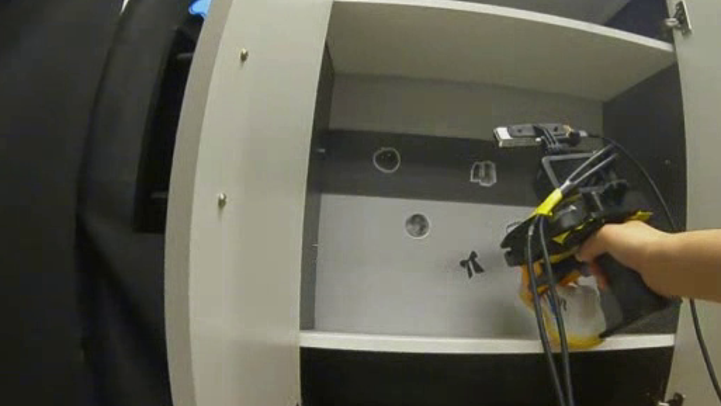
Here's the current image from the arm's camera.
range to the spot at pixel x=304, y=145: 0.441 m
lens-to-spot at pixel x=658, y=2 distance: 0.490 m
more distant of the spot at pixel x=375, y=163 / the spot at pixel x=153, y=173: the spot at pixel x=375, y=163
